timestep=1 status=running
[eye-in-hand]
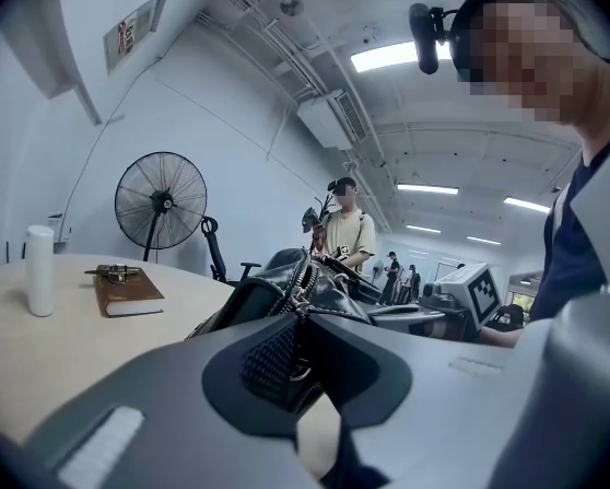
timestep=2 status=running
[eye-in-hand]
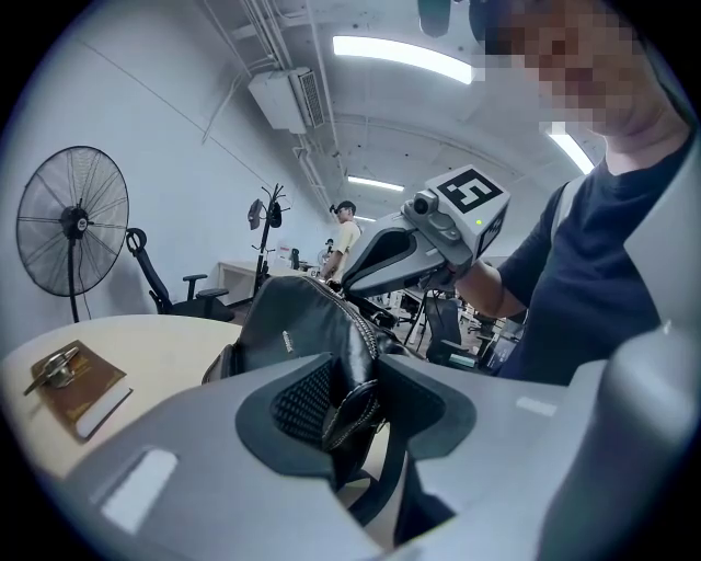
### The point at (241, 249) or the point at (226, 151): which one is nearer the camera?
The point at (226, 151), I think.

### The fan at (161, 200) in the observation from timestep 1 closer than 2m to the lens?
yes

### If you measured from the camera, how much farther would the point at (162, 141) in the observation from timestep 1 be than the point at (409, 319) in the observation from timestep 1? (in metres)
by 0.91m

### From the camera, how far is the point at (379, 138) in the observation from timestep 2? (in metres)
2.68m.

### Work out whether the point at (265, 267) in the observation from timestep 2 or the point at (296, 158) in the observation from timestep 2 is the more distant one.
That would be the point at (296, 158) in the observation from timestep 2.

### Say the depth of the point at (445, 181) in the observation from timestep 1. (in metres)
Somewhere near 3.16m.

